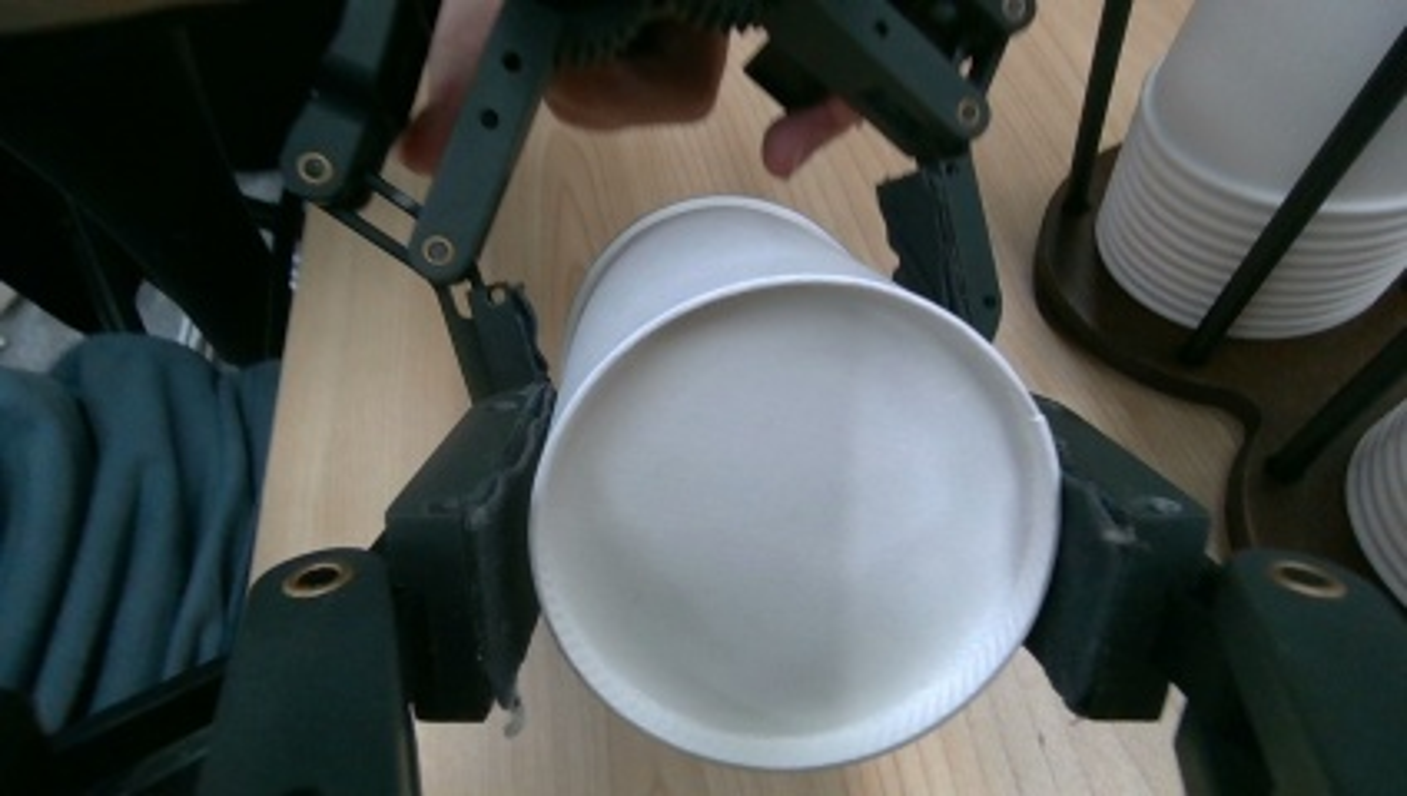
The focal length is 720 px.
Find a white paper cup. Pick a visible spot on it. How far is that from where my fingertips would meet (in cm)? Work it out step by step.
Where the fingertips would meet: pixel (758, 439), depth ≈ 11.2 cm
White paper cup: pixel (798, 489), depth ≈ 7.3 cm
Forward = object depth - fingertip depth = 7.3 - 11.2 = -3.9 cm
Right of the fingertips ≈ 0.1 cm
Down from the fingertips ≈ 0.3 cm
Total distance = sqrt(forward^2 + right^2 + down^2) = sqrt((-3.9)^2 + 0.1^2 + 0.3^2) = 3.9 cm
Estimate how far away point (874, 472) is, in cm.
7.3
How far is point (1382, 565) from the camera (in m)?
0.164
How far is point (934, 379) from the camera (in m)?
0.071
